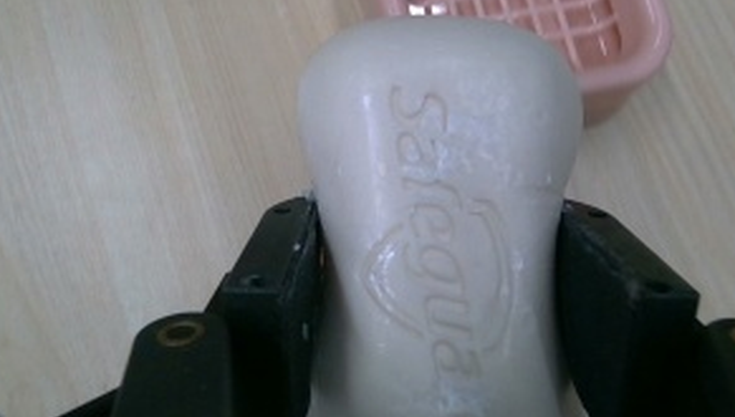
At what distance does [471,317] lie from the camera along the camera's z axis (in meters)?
0.070

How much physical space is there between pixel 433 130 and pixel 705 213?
15.6cm

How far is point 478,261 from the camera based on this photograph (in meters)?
0.071

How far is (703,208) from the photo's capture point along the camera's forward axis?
0.185m

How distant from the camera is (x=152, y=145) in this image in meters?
0.185

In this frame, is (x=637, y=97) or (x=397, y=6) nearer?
(x=397, y=6)

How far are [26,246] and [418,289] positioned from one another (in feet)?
0.518

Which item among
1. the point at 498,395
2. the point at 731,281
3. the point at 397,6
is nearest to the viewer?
the point at 498,395

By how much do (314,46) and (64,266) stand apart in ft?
0.361

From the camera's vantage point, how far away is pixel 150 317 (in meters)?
0.175

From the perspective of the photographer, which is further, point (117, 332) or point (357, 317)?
point (117, 332)

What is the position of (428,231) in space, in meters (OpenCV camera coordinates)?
(0.008, 0.003, 0.071)

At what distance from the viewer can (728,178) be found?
0.188m

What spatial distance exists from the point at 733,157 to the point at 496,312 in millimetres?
166

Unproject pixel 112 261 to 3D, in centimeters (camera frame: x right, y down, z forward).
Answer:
(-8.2, 1.7, 17.8)

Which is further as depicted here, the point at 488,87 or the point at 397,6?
the point at 397,6

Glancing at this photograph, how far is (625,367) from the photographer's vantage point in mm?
67

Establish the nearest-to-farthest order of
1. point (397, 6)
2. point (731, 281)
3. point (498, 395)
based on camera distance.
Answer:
point (498, 395)
point (397, 6)
point (731, 281)

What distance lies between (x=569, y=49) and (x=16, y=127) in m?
0.186

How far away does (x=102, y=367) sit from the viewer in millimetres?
172

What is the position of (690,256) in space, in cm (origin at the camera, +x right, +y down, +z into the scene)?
(10.9, 1.6, 18.2)

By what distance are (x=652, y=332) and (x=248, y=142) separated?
146 millimetres

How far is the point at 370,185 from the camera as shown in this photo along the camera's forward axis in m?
0.073
